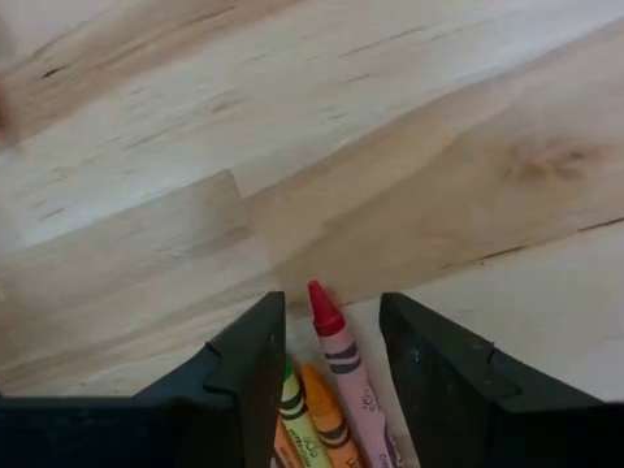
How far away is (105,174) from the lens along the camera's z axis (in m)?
0.11

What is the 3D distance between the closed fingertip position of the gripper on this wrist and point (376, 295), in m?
0.01

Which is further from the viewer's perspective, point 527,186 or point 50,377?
point 50,377

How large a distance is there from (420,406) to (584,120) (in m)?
0.07

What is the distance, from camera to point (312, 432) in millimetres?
114

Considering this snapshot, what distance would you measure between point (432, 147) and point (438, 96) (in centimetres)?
1.1

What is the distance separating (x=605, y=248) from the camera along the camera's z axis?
0.09 metres

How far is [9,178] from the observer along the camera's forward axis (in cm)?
11.1

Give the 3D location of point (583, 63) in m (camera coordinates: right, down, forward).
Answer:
(0.052, -0.033, 0.083)

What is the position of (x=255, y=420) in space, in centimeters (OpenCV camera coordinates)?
(-0.9, 2.9, 6.6)

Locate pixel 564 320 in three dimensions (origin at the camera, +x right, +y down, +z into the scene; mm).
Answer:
(60, 21, 101)

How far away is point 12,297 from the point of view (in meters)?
0.12

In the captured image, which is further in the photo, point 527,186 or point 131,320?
point 131,320

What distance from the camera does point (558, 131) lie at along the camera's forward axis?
0.09 meters

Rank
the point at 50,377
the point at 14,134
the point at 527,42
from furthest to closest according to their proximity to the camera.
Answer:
the point at 50,377
the point at 14,134
the point at 527,42

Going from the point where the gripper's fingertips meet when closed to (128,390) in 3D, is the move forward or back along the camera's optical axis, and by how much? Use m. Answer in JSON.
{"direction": "forward", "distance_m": 0.020}

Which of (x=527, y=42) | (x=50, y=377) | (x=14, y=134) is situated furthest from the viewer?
(x=50, y=377)

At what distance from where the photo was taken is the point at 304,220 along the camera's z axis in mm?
102

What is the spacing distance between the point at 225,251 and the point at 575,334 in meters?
0.09

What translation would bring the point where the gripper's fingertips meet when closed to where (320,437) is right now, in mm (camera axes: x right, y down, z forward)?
(-5, 36, 5)

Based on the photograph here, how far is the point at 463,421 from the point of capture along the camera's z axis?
68mm

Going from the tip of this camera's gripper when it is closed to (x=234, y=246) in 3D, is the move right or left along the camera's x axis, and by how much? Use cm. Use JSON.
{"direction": "left", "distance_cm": 2.7}

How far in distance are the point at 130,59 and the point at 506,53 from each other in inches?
3.18

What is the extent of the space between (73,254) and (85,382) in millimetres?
46

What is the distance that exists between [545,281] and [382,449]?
6.2cm

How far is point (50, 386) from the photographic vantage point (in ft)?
0.44

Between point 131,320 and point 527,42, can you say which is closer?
point 527,42
